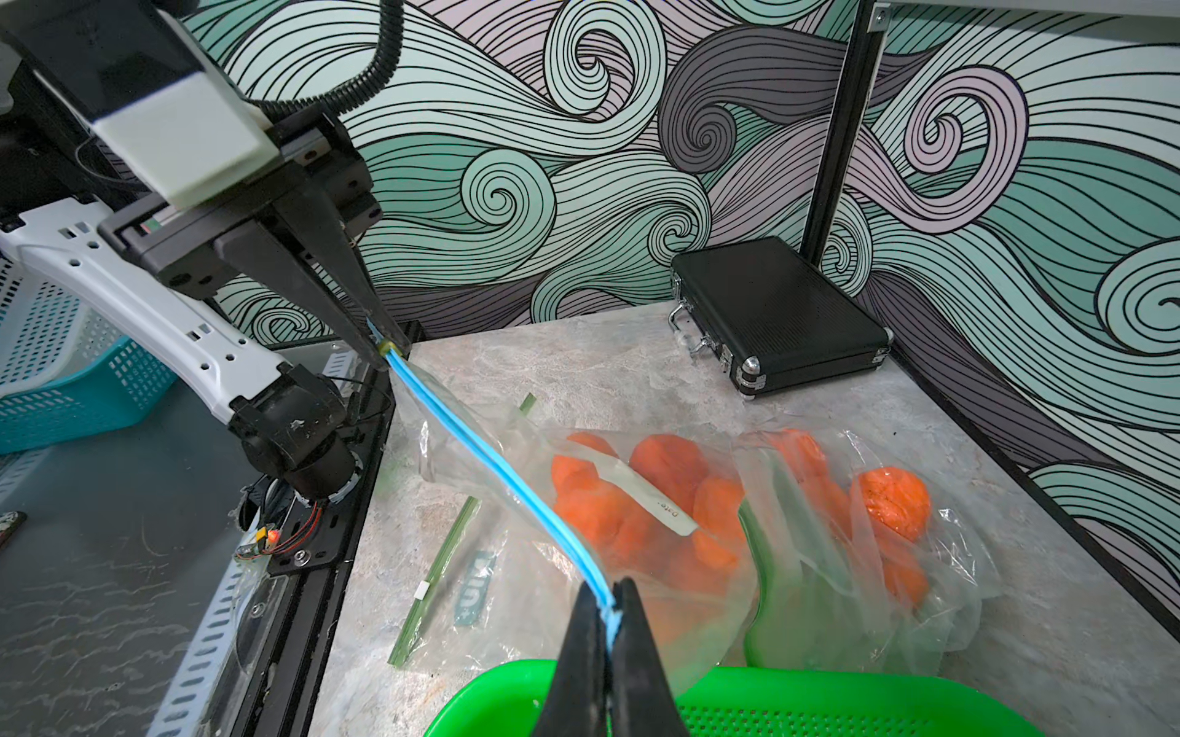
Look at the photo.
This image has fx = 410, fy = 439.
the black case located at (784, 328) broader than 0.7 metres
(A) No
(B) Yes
A
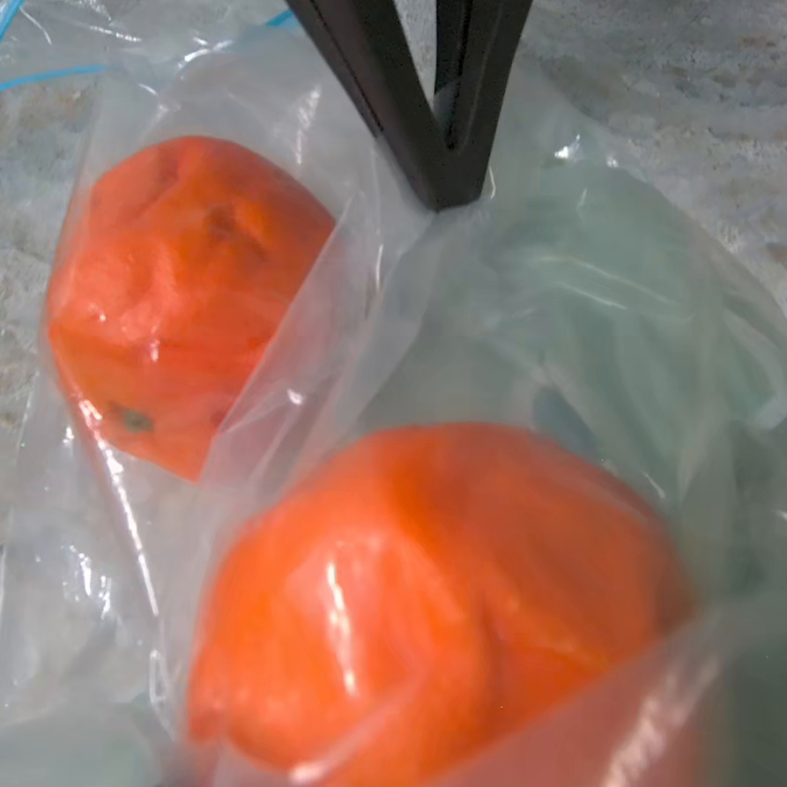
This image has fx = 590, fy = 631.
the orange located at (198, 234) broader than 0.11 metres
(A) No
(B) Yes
A
